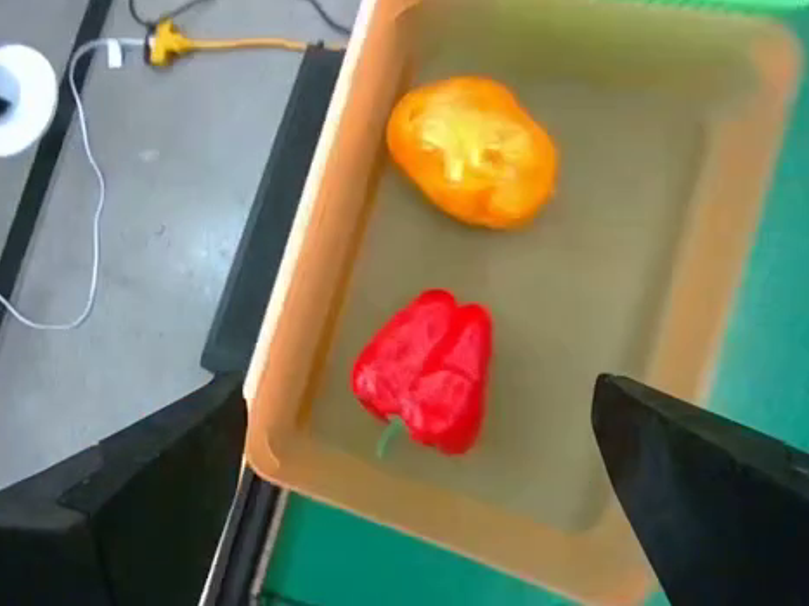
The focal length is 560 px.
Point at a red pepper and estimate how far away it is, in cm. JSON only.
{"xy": [423, 373], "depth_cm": 25.3}
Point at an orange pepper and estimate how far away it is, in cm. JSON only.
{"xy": [473, 148], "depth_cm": 26.2}
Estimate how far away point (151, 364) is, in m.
1.29
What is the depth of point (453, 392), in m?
0.25
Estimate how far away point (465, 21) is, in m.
0.30
